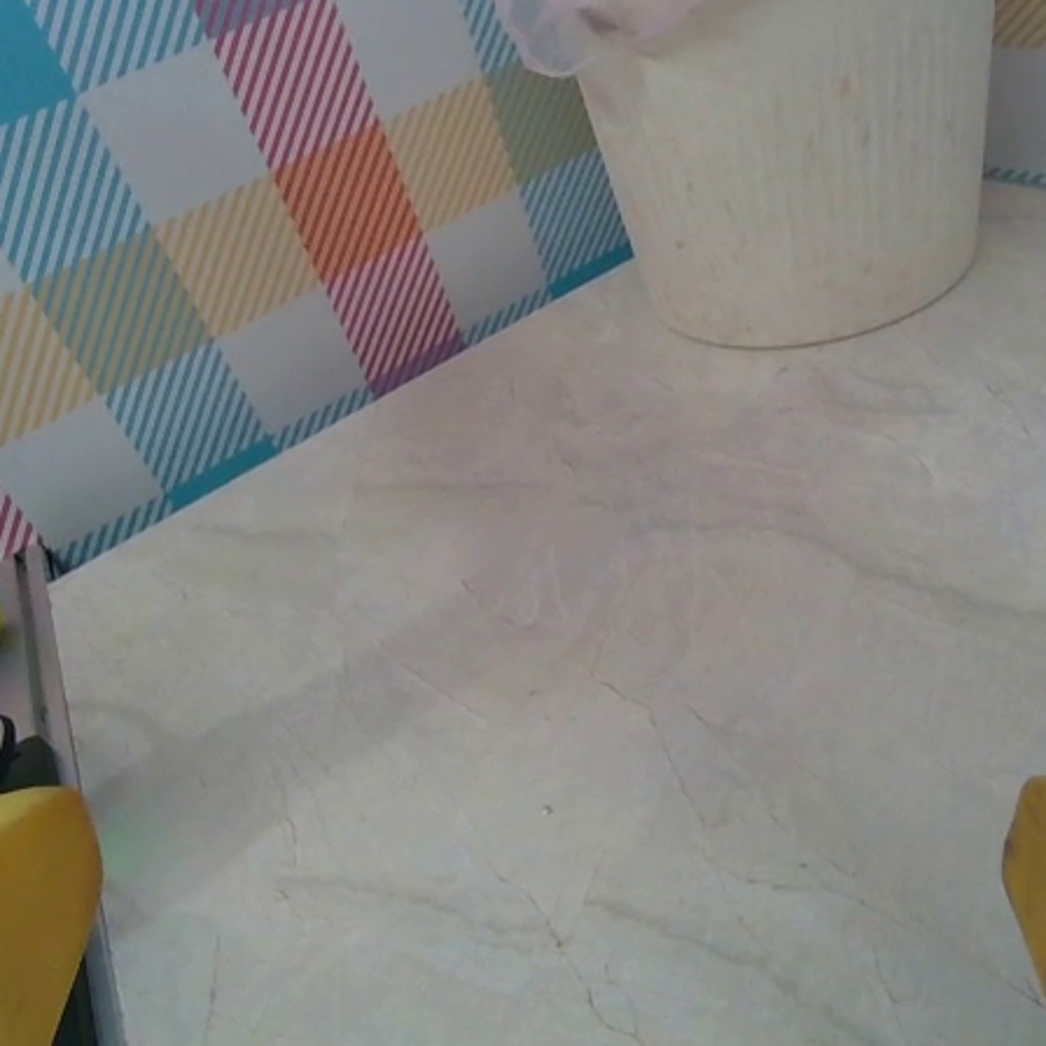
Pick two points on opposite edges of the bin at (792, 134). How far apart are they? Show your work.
Physical size ≈ 22.2 cm
Edge pixels: (598, 136), (984, 136)
Size in pixels = 984 - 598 = 386 px
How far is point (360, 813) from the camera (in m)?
0.387
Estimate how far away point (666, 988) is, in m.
0.297
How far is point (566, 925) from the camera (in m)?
0.324
